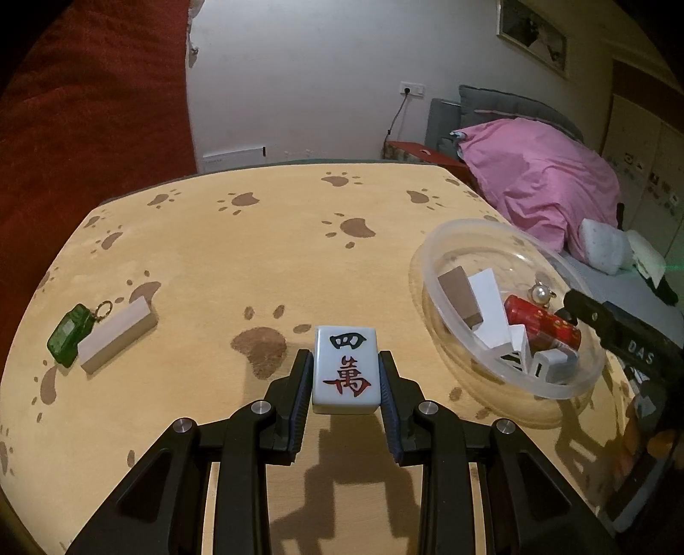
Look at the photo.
distance from camera to the spot at pixel x=438, y=240, in centimetres? Round it. Tell me briefly.
Answer: About 25 cm.
Which of the two, the spot at pixel x=420, y=373 or the spot at pixel x=492, y=96, is further from the camera? Tell me briefly.
Answer: The more distant is the spot at pixel x=492, y=96.
Is the spot at pixel x=498, y=205 nearer than 200 cm to the camera or not?
Answer: Yep
I'd like the distance from the camera to the spot at pixel x=331, y=381. I need it in centimetres. Round it. Tell me briefly.
Answer: About 11 cm from the camera.
The spot at pixel x=244, y=221 and the spot at pixel x=158, y=391: which of them is farther from the lens? Tell me briefly.
Answer: The spot at pixel x=244, y=221 is further away.
In three-dimensional space, how far apart are the spot at pixel x=438, y=240 and the spot at pixel x=492, y=96, in centimetres? Round it. Tell me briefly.
Answer: That's roughly 180 cm.
Tell me the distance between the spot at pixel x=420, y=373 and the spot at pixel x=244, y=221. I need it in centimetres. Round it. Tell me briefly.
Answer: It comes to 26 cm.
How far do you reckon the spot at pixel x=331, y=381 is from the spot at pixel x=158, y=391, in centimetres? Round it. Tell me briefly.
Answer: I get 14 cm.
